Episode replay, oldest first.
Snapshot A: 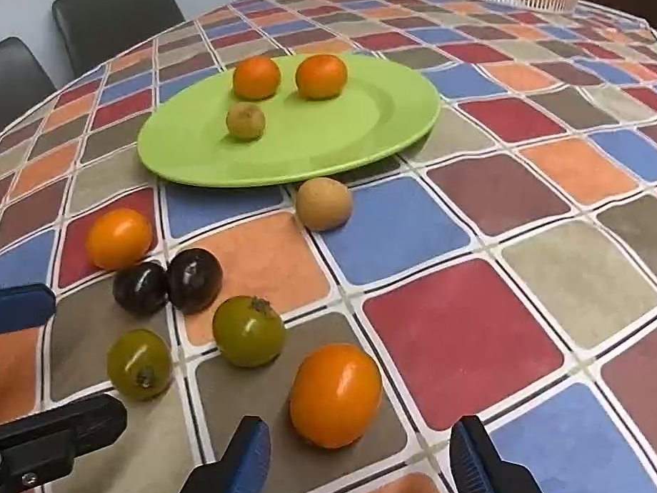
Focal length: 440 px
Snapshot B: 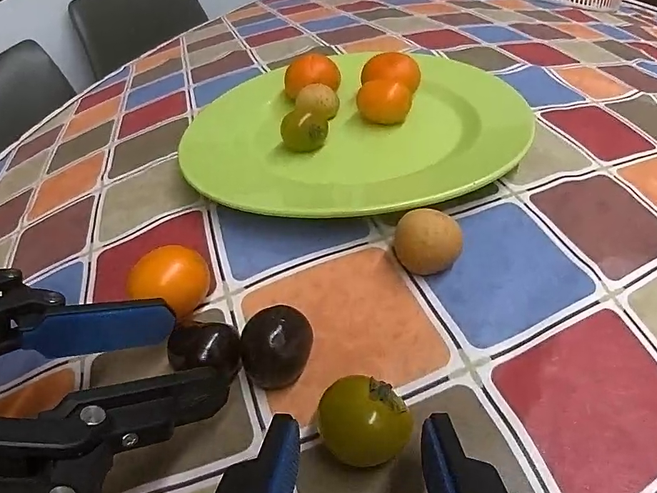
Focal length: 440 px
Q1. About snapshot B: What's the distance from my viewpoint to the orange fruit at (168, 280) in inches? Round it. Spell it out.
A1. six inches

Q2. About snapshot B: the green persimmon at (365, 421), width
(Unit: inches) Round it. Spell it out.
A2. one inch

